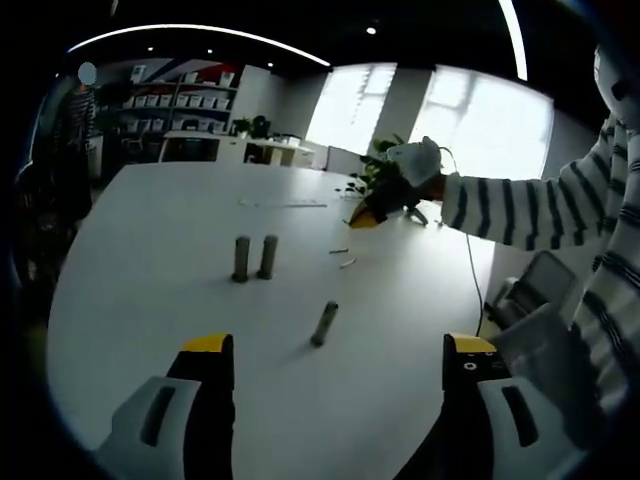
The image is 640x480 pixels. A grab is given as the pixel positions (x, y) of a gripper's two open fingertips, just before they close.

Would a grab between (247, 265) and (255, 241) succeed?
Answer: No

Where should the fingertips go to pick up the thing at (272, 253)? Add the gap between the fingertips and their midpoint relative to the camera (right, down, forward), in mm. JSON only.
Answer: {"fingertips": [[254, 254], [281, 259]], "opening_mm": 40, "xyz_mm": [-95, 16, 297]}

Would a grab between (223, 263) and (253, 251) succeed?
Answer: Yes

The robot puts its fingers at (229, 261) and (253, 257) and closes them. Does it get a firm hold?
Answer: Yes

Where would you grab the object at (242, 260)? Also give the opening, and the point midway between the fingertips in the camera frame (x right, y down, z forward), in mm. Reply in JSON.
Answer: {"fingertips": [[226, 257], [255, 260]], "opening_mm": 41, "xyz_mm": [-127, 19, 271]}

